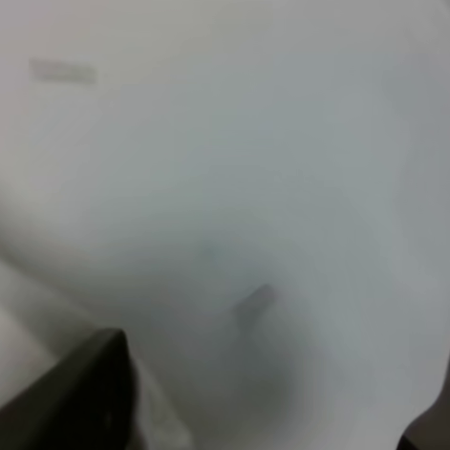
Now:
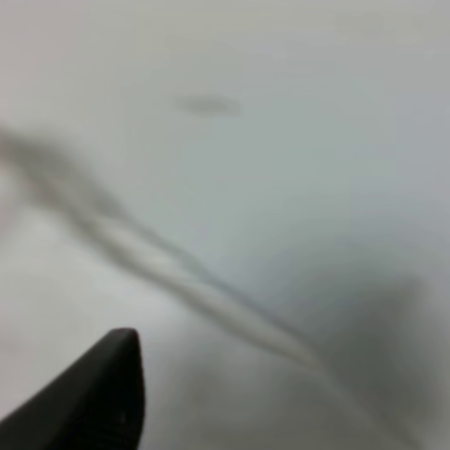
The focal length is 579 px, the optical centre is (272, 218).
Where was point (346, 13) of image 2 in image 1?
out of view
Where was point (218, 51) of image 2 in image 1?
out of view
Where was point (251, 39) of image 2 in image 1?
out of view
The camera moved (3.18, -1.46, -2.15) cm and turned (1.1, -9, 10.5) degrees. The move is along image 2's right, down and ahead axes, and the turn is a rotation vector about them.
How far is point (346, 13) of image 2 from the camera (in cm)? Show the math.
Same point in image 1: out of view, so can't triangulate
Depth ≈ 23.8 cm
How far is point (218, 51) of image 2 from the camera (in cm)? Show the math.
Same point in image 1: out of view, so can't triangulate
Depth ≈ 23.1 cm
